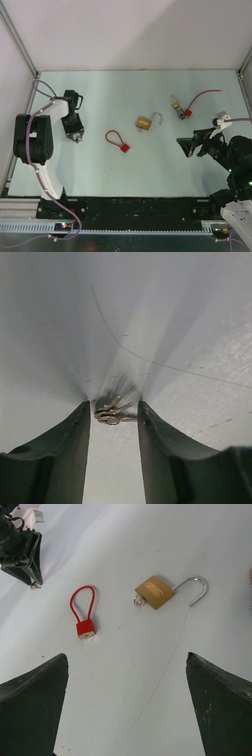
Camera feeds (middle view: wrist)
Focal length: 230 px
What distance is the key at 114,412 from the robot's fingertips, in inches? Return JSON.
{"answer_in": 0.3}

